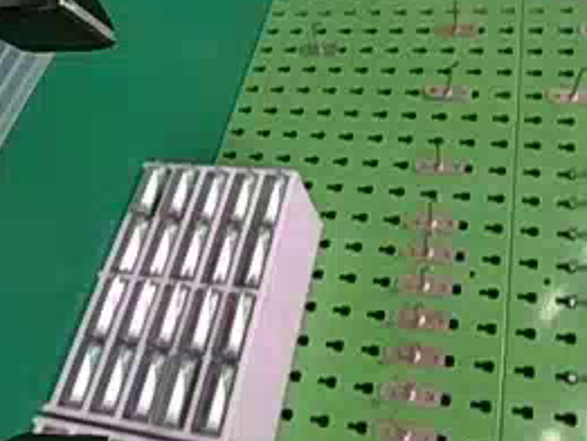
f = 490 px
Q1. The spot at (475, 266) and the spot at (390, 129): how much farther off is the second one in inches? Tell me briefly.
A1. I'd say 5.9in.

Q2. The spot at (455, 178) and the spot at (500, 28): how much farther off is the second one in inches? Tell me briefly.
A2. I'd say 4.6in.

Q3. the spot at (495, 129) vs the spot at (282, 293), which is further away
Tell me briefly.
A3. It's the spot at (495, 129).

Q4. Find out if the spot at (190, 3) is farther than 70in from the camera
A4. nope

